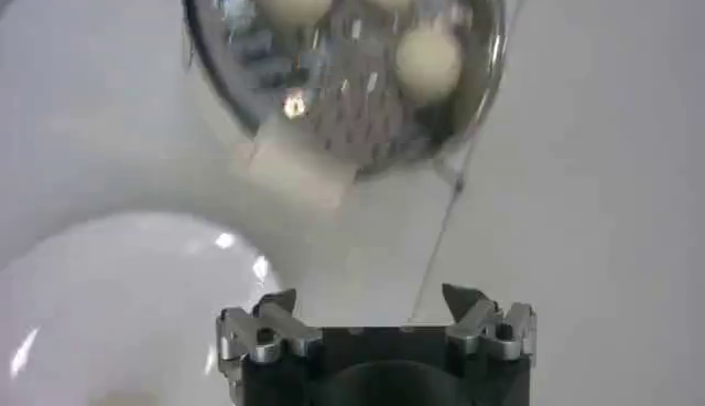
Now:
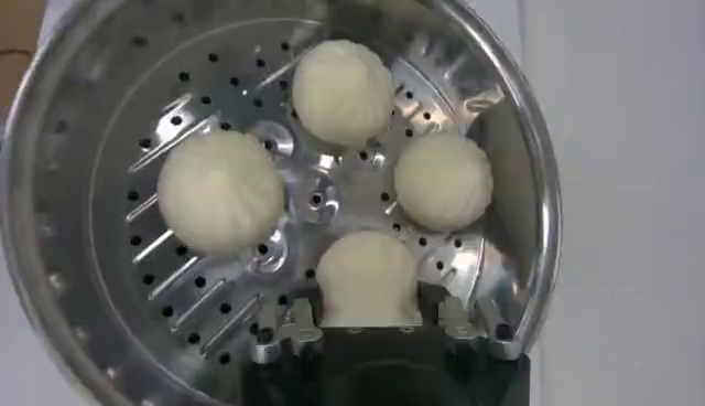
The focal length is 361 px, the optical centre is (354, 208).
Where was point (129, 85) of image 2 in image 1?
out of view
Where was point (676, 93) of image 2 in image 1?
[587, 136]
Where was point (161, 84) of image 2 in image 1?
out of view
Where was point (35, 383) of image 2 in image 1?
[48, 82]
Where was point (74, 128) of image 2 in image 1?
out of view
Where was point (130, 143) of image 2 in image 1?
out of view
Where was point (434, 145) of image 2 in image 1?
[433, 30]
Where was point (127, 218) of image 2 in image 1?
out of view
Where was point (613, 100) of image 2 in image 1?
[546, 118]
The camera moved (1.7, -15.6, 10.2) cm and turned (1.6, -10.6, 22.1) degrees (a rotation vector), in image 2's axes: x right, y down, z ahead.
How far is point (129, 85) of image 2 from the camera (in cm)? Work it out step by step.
In image 1: out of view, so can't triangulate
Depth: about 22.8 cm
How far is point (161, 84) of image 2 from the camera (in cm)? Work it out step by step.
In image 1: out of view, so can't triangulate
Depth: about 24.1 cm
